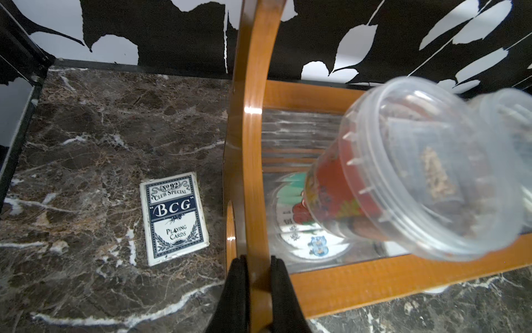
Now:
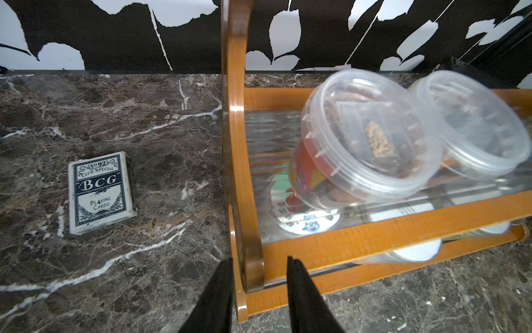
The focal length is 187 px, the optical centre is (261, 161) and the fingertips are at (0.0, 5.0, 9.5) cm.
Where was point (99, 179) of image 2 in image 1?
[172, 204]
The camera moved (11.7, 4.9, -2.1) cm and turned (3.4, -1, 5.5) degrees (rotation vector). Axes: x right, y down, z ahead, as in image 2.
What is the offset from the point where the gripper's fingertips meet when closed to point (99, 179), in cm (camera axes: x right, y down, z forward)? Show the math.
Same point in image 1: (172, 204)
Lens distortion: small
Corrected for the turn = (172, 204) rotated by (-3.4, 1, -5.5) degrees = (180, 224)
Disparity in x = 180 - 99 = 81 px
Pixels from centre = 180 - 261 = -81 px
Depth = (focal length × move right - pixels from centre × move ahead) / disparity = (187 × 11.7 - (-81) × (-2.1)) / 81 = (2187.9 - 170.1) / 81 = 2017.8 / 81 = 24.9 cm
Right of the camera ≈ -21.7 cm
Down from the camera ≈ 2.3 cm
Offset = (right, down, depth) - fingertips = (-21.7, 2.3, 24.9) - (0.0, 5.0, 9.5) = (-21.7, -2.7, 15.4) cm
Between the fingers? no
